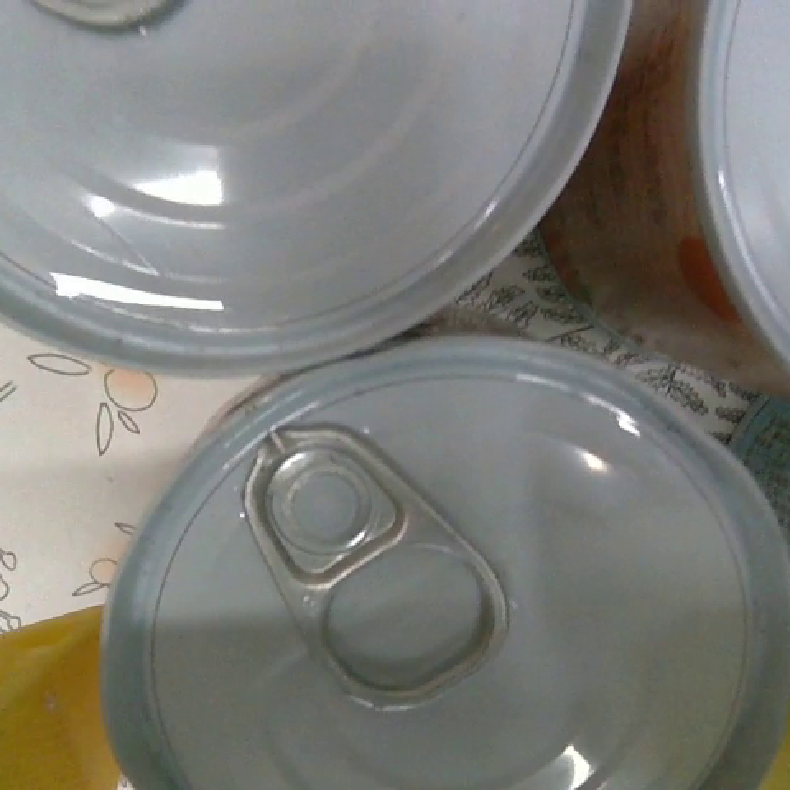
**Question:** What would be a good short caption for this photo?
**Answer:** Metal cans on a patterned tablecloth

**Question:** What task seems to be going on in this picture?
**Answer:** Unclear; perhaps approaching or handling cans

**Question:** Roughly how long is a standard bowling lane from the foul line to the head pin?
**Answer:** A standard bowling lane is about 18 metres (60 feet) from the foul line to the head pin.

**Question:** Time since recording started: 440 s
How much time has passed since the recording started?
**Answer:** 440 s

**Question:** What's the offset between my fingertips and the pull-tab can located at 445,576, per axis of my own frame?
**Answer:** 0.002 m right, 0.020 m up and 0.011 m back, relative to the hand.

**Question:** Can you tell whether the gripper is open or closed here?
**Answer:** No, the gripper isn't clearly visible

